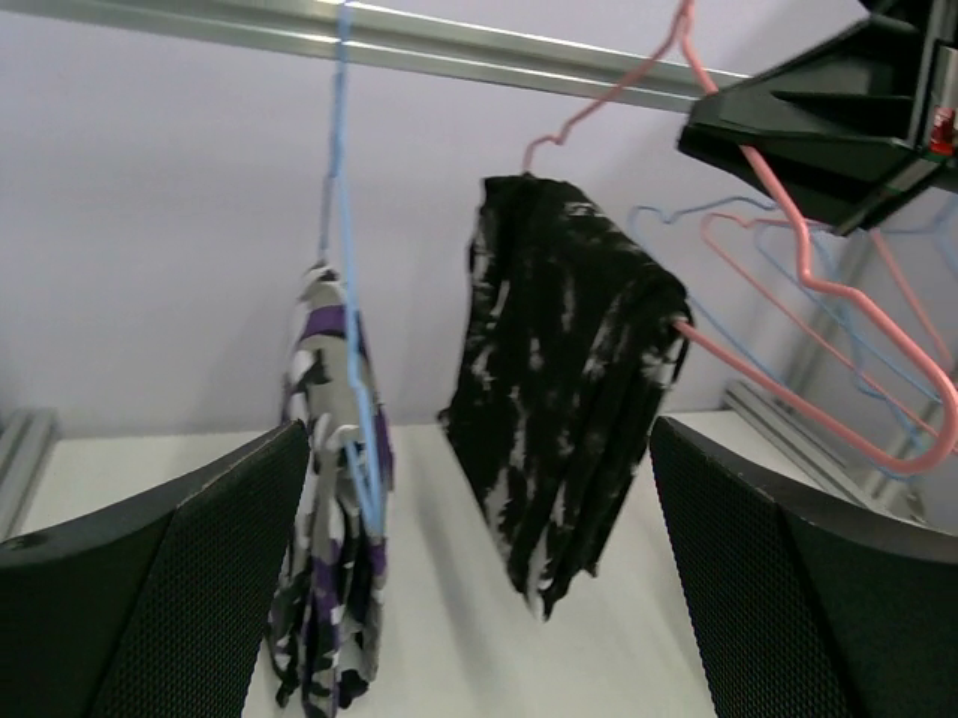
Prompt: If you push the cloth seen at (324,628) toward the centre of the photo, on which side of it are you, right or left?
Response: Left.

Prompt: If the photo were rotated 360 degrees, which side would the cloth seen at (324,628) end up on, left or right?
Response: Left.

